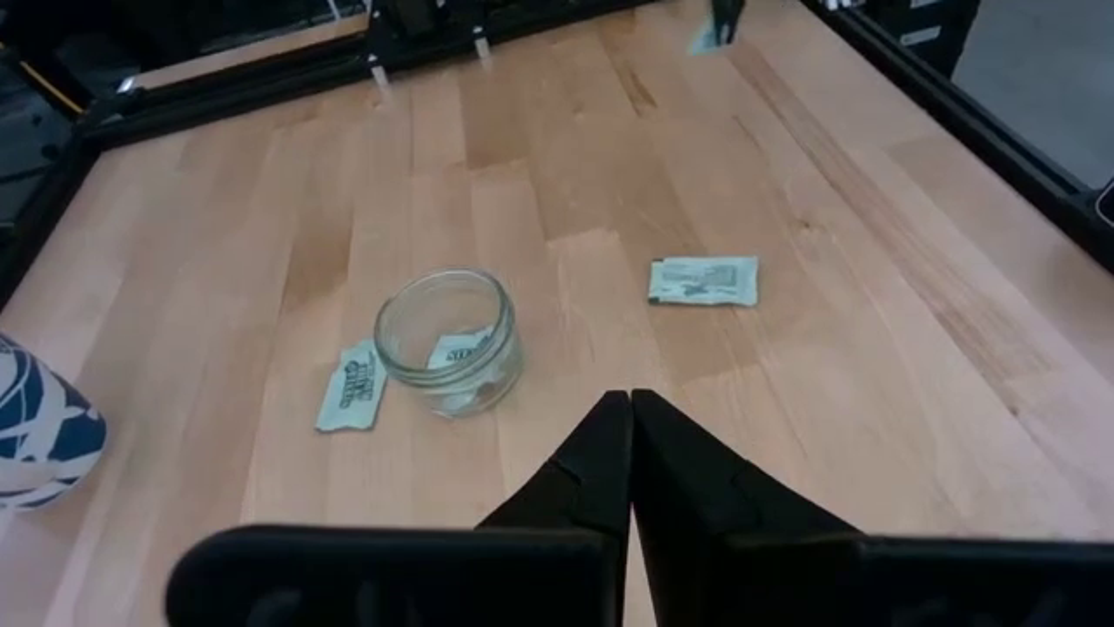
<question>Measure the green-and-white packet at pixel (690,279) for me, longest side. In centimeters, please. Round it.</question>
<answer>~6 cm</answer>
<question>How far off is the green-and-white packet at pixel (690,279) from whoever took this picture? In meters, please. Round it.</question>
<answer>~0.33 m</answer>
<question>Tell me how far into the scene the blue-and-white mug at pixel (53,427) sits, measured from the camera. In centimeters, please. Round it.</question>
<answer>~30 cm</answer>
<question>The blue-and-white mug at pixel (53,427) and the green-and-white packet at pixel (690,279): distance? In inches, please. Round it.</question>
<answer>~14 in</answer>
